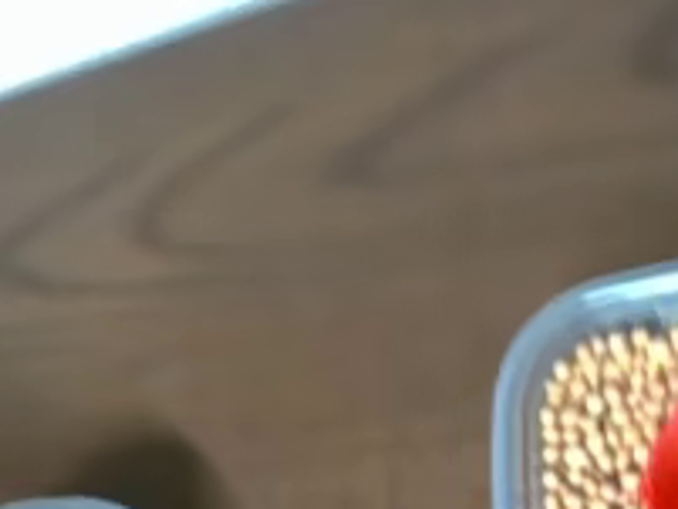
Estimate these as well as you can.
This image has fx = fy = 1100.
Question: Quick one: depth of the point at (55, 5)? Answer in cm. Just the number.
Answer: 54.8

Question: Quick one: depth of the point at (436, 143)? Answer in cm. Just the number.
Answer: 46.5

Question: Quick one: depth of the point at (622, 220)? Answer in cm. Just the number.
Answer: 41.2

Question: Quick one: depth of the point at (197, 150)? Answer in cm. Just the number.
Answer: 52.8

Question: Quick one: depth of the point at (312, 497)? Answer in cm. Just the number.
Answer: 42.6

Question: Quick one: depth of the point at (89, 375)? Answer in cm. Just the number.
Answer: 50.5

